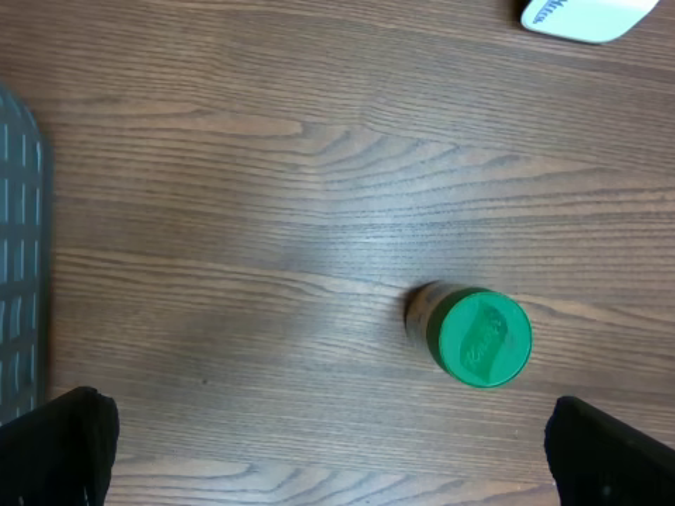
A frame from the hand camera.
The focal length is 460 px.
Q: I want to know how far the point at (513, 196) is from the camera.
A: 39.2 cm
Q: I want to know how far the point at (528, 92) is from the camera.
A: 39.1 cm
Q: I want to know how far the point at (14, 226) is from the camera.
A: 27.9 cm
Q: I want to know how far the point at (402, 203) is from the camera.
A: 38.2 cm
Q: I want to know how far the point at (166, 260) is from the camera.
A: 36.2 cm
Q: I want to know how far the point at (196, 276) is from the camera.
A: 36.5 cm
